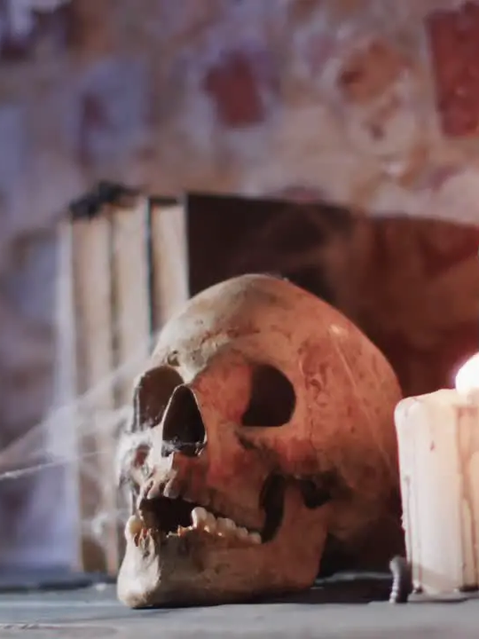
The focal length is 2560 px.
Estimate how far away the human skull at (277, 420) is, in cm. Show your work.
Edges: (258, 273), (258, 598)
Real span ≈ 17.0 cm
Span in pixels = 598 - 273 = 325 px
Distance = focal length × real span / span in pixels = 2560 × 17.0 / 325 = 133.9 cm
